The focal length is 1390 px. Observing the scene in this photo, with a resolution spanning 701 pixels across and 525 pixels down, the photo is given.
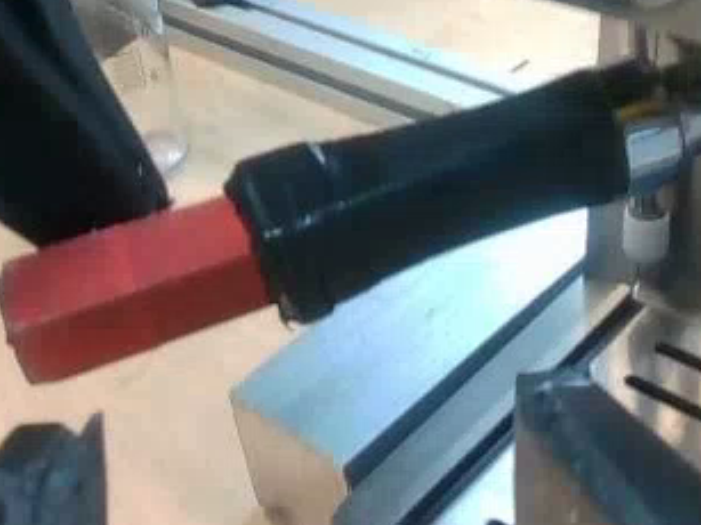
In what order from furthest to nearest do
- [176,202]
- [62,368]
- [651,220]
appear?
[176,202]
[651,220]
[62,368]

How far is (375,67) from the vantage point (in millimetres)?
611

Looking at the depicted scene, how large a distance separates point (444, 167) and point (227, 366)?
26.2 centimetres

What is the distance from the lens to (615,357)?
410 millimetres

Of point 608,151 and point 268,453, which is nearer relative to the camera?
point 608,151

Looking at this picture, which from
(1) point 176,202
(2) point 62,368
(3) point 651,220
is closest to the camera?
(2) point 62,368

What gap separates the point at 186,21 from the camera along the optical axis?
68.9cm

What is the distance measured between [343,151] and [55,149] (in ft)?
0.180

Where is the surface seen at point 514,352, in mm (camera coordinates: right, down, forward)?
(49, 27, 425)

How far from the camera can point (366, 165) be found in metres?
0.265

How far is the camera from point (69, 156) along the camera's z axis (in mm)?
263

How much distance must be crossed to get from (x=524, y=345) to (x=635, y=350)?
3.4 centimetres

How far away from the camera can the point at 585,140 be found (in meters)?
0.271

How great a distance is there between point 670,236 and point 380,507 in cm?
11.6

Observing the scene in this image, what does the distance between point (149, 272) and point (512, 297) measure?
8.21 inches

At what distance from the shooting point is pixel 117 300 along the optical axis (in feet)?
0.836

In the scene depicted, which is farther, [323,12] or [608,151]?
[323,12]

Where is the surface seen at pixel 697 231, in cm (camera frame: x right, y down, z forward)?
(9.9, -0.9, 40.4)

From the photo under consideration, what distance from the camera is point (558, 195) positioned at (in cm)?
27.4

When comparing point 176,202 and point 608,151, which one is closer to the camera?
point 608,151

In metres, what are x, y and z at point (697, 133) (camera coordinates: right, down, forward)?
(0.067, -0.025, 0.274)

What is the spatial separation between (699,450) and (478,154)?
0.485 ft

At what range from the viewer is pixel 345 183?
0.860 feet
